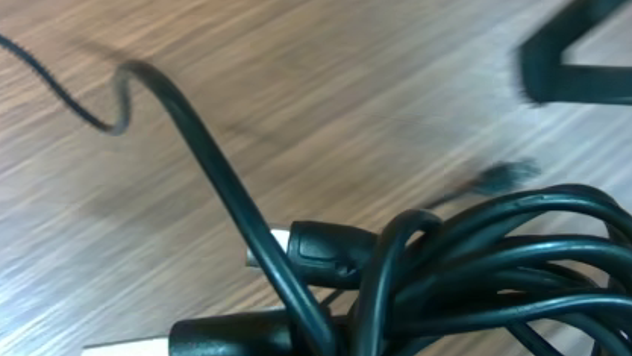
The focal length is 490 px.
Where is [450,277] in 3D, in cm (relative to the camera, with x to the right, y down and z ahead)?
(2.8, 2.0, 9.8)

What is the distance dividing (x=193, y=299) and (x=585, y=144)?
0.236m

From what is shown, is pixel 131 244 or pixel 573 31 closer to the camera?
pixel 573 31

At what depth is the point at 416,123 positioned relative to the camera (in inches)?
10.60

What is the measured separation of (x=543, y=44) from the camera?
129 millimetres

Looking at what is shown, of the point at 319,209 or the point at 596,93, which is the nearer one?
the point at 596,93

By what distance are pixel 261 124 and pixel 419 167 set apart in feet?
0.286

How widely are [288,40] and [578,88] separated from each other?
16.7cm

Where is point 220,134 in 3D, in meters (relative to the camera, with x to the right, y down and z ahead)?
(-0.048, -0.022, 0.255)

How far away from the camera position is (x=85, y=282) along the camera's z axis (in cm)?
23.7

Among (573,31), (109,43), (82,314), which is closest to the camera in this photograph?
(573,31)

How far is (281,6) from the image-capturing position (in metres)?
0.270

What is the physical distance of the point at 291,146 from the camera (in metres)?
0.259

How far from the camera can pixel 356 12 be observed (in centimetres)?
27.4

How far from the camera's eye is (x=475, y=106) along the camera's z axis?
0.903ft

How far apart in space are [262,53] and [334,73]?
0.039m

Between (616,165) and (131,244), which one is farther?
(616,165)

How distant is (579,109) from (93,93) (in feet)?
0.882

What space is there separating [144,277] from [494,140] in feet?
0.654

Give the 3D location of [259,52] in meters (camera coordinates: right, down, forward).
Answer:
(-0.029, -0.066, 0.264)

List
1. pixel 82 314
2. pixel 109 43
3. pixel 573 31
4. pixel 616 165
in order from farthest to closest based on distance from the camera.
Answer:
pixel 616 165, pixel 109 43, pixel 82 314, pixel 573 31

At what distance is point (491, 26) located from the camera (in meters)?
0.284

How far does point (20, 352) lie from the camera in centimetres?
23.0
